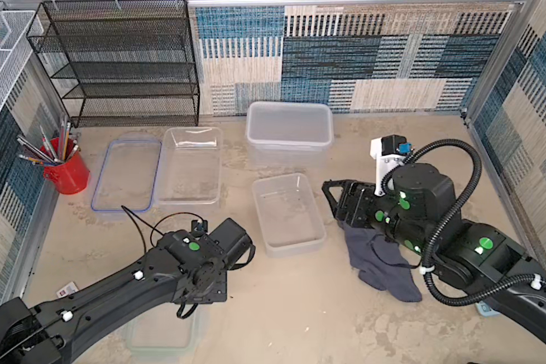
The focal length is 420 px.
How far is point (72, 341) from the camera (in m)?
0.436
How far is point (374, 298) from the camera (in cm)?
89.4
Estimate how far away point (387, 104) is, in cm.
124.1
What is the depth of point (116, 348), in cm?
83.8
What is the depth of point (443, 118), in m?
1.253
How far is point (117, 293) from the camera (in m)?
0.496
